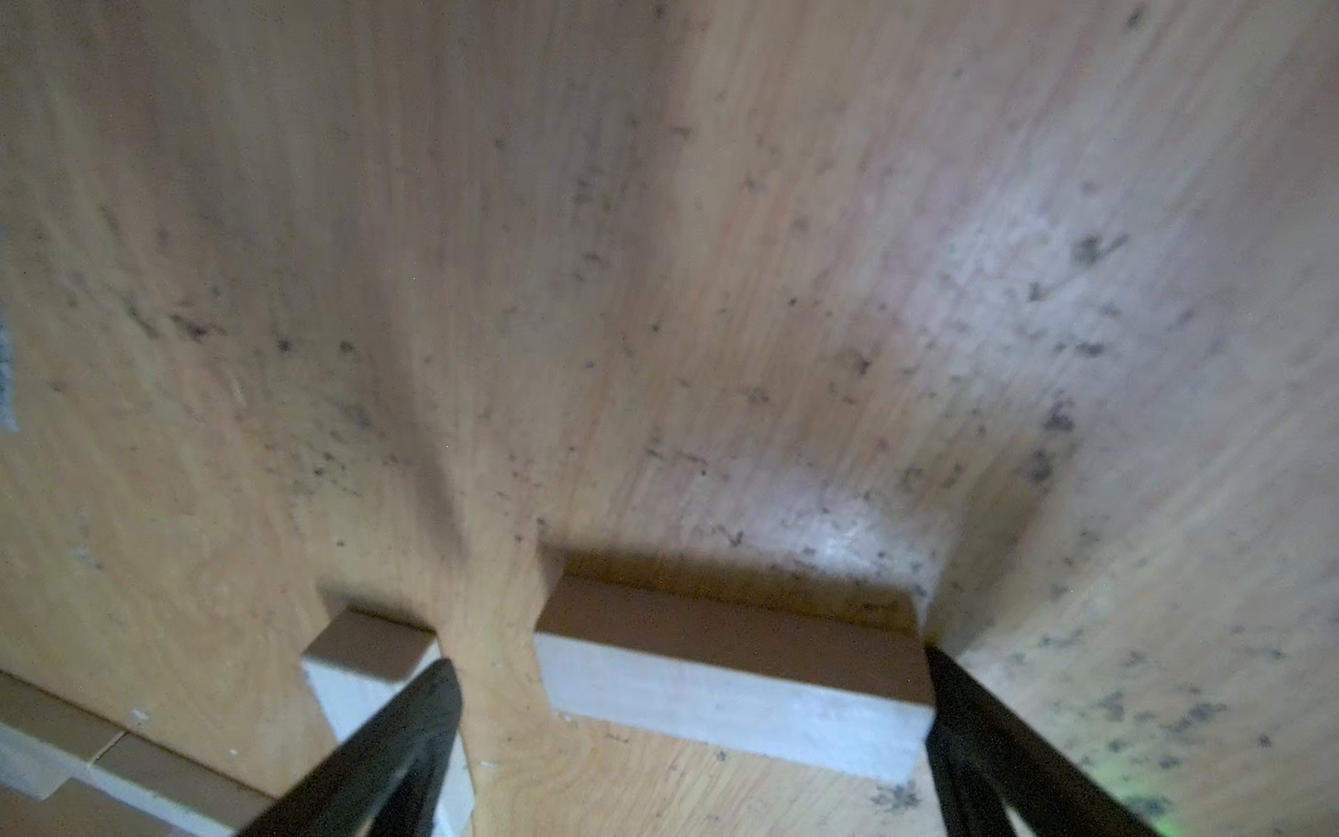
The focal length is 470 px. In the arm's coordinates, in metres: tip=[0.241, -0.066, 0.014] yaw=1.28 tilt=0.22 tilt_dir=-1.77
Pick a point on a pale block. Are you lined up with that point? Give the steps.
Pale block: at (802, 690)
Going straight down, the gripper lands at: (677, 682)
Offset right in the image ≈ 0.023 m
Offset up in the image ≈ 0.013 m
Image right, in the arm's axes = (cos(yaw), sin(yaw)) = (cos(1.28), sin(1.28)) = (0.287, 0.958)
Image up, in the arm's axes = (-sin(yaw), cos(yaw)) = (-0.958, 0.287)
Move = offset right × image right + offset up × image up = 0.023 × (0.287, 0.958) + 0.013 × (-0.958, 0.287) = (-0.006, 0.026) m
Target = tip + move = (0.241, -0.066) + (-0.006, 0.026) = (0.235, -0.040) m
Length of the move = √((-0.006)² + 0.026²) = 0.027 m
Lined up (within 0.02 m)? 0.027 ≥ 0.02, so no
